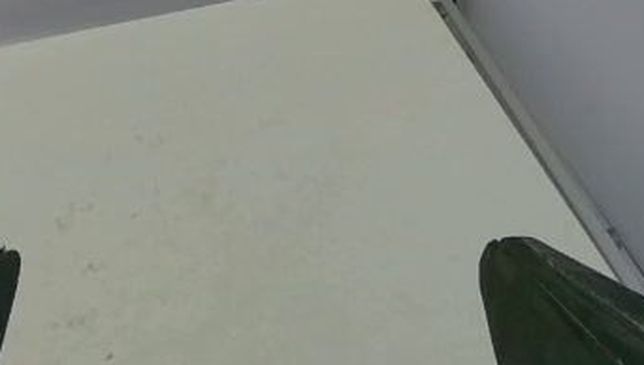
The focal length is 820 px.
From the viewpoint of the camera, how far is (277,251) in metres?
0.54

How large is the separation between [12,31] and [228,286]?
1.271ft

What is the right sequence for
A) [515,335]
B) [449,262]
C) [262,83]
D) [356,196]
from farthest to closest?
[262,83] → [356,196] → [449,262] → [515,335]

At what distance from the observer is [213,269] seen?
53.1cm

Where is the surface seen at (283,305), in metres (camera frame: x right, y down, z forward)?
(-0.025, 0.076, 0.509)

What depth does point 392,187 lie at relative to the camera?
22.72 inches

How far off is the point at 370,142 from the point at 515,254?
1.548 feet

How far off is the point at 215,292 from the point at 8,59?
0.34 meters

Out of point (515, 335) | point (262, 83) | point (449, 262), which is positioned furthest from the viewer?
point (262, 83)

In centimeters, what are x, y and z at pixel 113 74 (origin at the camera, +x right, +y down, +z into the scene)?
(-17.8, -9.2, 68.3)

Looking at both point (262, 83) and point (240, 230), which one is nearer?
point (240, 230)

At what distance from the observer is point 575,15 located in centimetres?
60.5

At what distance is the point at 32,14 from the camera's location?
753 mm

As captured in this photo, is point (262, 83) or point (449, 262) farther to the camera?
point (262, 83)

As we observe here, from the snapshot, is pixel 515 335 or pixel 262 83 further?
pixel 262 83

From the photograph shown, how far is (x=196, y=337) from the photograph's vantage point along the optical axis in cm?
49.5

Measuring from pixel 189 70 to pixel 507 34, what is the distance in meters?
0.28

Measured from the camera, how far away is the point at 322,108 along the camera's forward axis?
640mm

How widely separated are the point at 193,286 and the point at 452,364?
0.17 meters

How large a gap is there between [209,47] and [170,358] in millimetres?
310

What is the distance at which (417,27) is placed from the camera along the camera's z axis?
2.330 ft

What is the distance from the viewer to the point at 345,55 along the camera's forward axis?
27.02 inches

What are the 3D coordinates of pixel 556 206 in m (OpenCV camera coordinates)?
(0.154, 0.015, 0.557)
